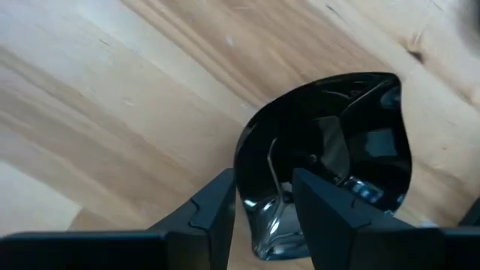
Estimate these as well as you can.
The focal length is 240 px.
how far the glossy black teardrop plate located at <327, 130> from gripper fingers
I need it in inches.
1.5 in in a straight line.

